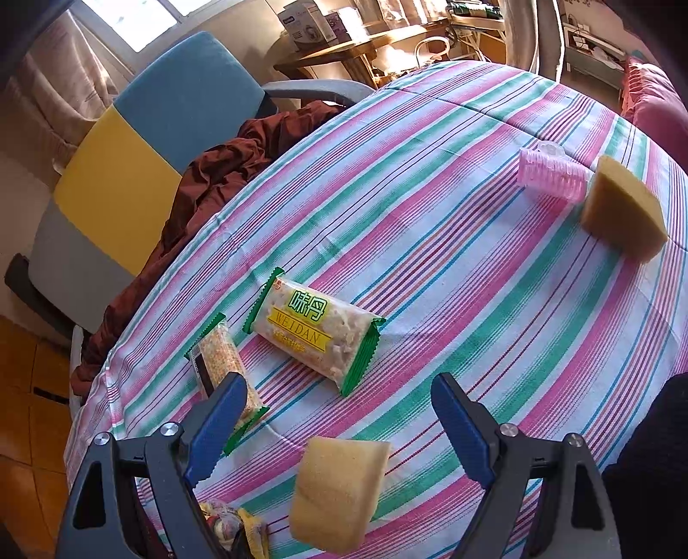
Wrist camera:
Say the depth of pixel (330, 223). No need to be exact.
24 centimetres
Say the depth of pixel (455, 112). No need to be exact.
24 centimetres
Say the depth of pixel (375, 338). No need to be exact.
17 centimetres
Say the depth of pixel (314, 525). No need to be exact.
9 centimetres
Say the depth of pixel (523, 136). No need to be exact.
19 centimetres
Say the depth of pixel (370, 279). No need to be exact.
20 centimetres
